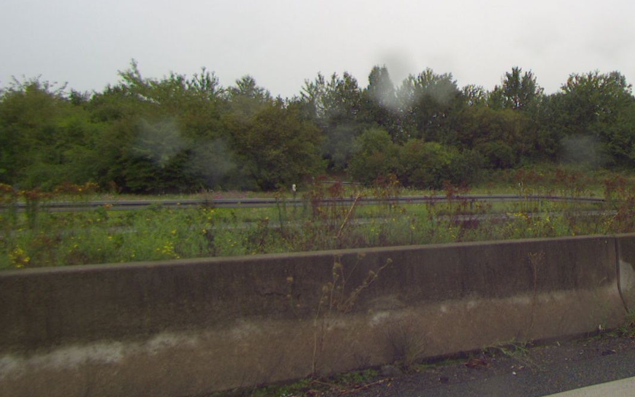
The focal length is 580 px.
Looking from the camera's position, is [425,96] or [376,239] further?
[425,96]

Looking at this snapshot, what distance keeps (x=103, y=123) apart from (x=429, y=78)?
3797 cm

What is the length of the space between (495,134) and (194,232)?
63342mm

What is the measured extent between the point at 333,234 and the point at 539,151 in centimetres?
6054

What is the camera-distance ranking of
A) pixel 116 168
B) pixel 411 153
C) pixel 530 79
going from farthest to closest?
pixel 530 79 > pixel 411 153 > pixel 116 168

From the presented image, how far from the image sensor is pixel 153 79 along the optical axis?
37.1 metres

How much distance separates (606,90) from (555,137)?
8.34m

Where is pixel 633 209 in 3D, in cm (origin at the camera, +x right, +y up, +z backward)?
(341, -13, -589)

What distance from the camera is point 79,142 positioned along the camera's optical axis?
36647mm

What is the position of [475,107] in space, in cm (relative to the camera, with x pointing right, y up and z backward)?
(1729, 953, -6193)

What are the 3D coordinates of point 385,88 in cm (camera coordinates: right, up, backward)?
(786, 1219, -6625)

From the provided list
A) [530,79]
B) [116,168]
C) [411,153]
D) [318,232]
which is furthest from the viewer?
[530,79]

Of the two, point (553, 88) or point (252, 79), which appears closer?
point (553, 88)

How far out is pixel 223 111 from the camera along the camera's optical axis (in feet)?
118

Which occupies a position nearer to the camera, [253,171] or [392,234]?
[392,234]

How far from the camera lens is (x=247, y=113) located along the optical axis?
119 ft

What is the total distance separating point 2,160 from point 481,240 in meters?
39.9

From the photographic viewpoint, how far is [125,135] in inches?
1326

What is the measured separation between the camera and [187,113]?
35.0 metres

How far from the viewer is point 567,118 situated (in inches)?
2318

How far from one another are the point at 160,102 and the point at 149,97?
893mm

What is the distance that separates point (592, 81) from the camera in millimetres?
61544

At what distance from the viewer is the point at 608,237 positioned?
16.4ft
